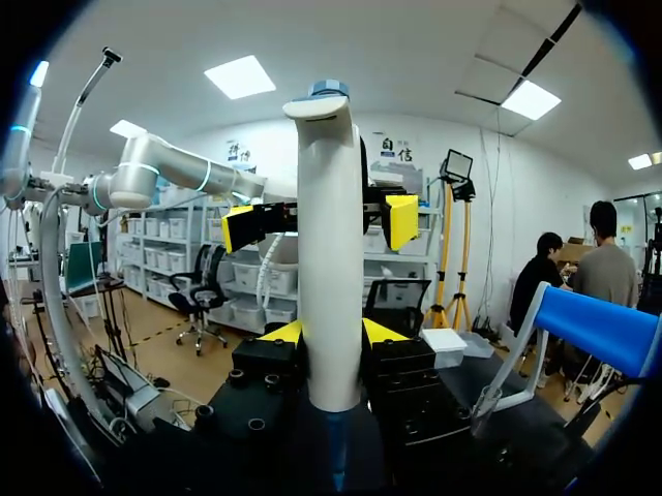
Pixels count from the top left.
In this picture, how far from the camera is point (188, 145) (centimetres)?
269.7cm
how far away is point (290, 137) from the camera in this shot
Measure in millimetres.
2456mm
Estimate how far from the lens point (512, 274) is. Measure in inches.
80.6in
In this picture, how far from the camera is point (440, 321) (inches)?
64.4in
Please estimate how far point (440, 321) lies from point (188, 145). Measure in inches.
162.2in
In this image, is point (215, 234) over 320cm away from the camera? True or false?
False
